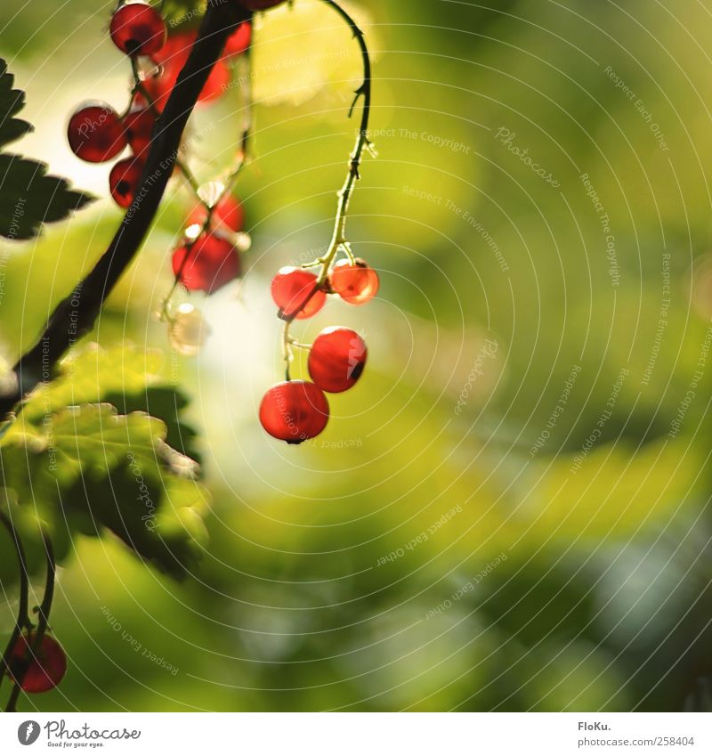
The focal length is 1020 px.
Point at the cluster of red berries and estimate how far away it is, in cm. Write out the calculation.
Pixel: (326, 351)
Endpoints: (292, 442), (340, 260)
Size in the image = √((340 - 292)² + (442 - 260)²) = 188 px
Physical size ≈ 2.4 cm
Depth = focal length × physical size / size in the image = 1020 × 2.4 / 188 = 13.0 cm
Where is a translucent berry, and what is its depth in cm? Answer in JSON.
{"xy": [294, 410], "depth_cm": 12.8}
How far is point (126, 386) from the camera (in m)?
0.128
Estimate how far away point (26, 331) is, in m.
0.131
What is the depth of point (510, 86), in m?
0.148
